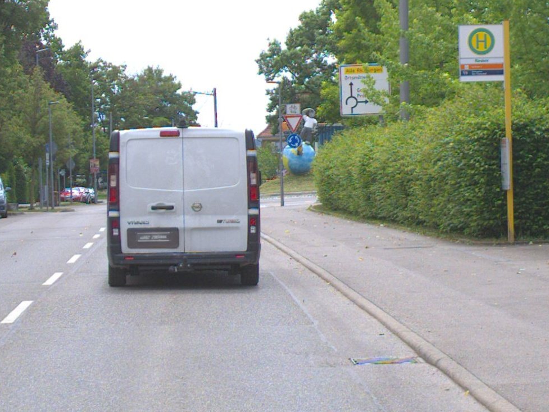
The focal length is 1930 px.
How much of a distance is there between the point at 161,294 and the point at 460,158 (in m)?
12.6

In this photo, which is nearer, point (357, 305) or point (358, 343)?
point (358, 343)

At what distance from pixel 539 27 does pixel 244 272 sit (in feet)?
47.4

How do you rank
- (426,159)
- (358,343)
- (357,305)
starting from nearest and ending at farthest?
(358,343) → (357,305) → (426,159)

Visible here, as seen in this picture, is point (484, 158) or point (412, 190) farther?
point (412, 190)

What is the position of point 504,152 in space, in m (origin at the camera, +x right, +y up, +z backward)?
(3.77, 0.87, -31.62)

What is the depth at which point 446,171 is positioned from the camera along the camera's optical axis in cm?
3449

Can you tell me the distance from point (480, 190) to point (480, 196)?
1.22 ft

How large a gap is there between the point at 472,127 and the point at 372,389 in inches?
817

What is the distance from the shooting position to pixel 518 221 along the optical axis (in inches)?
1244

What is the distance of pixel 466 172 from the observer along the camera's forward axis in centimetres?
3316

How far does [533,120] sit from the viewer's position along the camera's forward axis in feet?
103

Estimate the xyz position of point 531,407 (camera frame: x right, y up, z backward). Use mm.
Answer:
(1548, -1206, -11670)

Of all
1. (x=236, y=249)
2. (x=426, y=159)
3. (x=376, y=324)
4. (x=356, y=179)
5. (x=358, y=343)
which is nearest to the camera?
(x=358, y=343)

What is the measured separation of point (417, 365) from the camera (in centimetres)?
1485

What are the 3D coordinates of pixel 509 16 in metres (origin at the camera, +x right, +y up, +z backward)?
(4.38, 3.51, -35.85)

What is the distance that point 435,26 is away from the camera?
46.1 metres

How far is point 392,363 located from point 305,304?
553cm

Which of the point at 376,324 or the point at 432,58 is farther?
the point at 432,58

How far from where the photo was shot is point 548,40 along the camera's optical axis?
36.1m

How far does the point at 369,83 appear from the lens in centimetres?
5699

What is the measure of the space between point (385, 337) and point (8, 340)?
10.8 ft

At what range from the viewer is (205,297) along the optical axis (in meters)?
21.7
